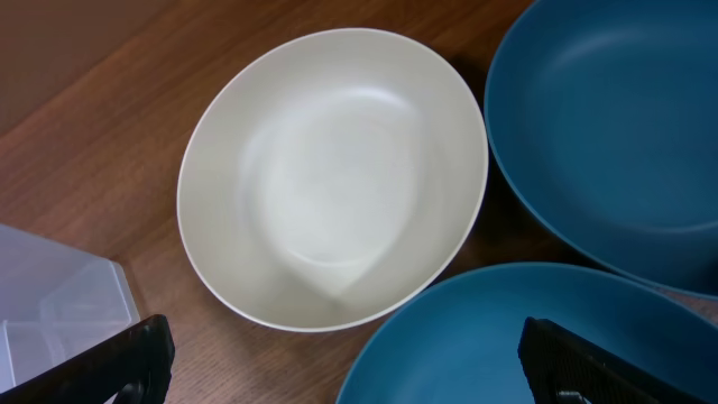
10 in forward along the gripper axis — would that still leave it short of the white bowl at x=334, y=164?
No.
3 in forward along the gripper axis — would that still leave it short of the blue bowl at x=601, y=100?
Yes.
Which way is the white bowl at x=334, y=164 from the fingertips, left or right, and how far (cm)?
1.7 cm to the left.
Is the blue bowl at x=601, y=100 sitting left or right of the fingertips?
For the blue bowl at x=601, y=100, it's right.
